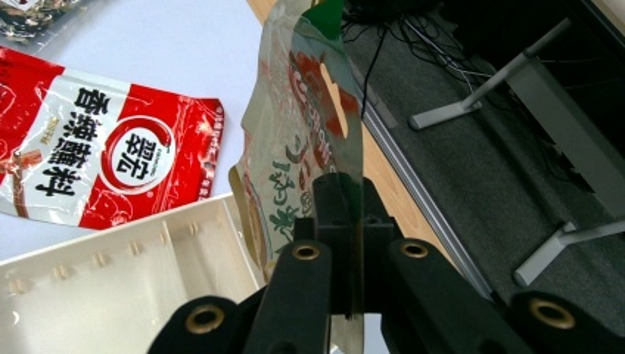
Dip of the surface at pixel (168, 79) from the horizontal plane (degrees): 0°
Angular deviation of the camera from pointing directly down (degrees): 33°
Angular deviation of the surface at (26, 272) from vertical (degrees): 9°
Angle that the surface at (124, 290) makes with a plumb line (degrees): 89°
